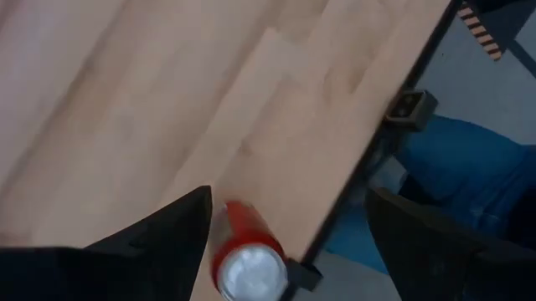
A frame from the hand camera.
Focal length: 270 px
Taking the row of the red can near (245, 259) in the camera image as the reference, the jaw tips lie above it.
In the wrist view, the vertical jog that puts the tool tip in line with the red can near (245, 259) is 101 mm down.
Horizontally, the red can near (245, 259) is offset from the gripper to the left.
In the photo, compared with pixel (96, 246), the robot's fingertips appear higher.
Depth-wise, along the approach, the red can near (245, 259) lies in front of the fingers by 80 mm.
